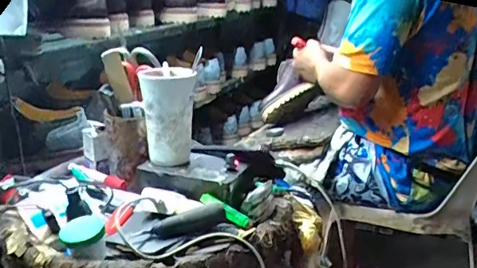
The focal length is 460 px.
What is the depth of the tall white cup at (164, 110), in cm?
69.6
